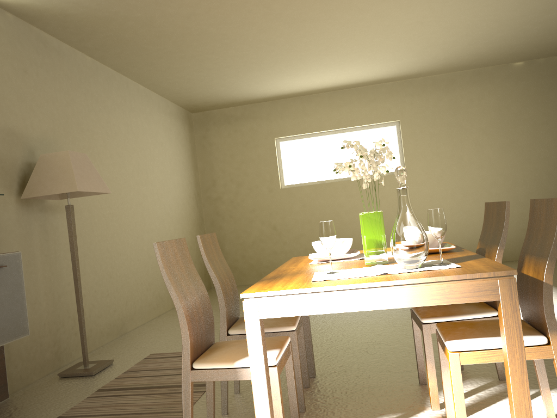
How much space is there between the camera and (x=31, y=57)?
13.8 feet

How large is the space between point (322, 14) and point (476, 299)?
12.4 feet

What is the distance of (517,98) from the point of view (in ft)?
24.0

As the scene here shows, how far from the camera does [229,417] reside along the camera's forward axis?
8.73ft

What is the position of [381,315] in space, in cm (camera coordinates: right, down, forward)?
(100, 104, 470)

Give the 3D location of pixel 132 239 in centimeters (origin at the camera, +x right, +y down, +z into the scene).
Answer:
(-170, 36, 563)

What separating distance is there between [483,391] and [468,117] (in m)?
5.69

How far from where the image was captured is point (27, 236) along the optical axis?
12.8 ft

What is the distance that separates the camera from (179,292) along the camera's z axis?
2.17 meters

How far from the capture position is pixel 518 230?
7.32 m

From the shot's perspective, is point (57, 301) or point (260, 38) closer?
point (57, 301)

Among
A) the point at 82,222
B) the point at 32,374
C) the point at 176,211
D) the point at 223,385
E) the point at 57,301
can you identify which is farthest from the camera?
the point at 176,211

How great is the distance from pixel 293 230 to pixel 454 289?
6214mm

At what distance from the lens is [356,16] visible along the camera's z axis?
4.88 metres

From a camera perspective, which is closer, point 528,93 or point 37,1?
point 37,1

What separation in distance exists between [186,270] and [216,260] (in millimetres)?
522

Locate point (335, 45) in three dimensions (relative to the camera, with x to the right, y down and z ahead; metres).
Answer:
(0.67, -1.92, 5.66)

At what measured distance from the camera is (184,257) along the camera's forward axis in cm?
241

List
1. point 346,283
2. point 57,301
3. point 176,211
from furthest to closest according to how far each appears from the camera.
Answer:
point 176,211 > point 57,301 > point 346,283

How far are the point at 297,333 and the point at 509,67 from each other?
643 centimetres

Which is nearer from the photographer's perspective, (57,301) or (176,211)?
(57,301)

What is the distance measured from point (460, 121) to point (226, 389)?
6.16 m

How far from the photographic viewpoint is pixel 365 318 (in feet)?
15.3
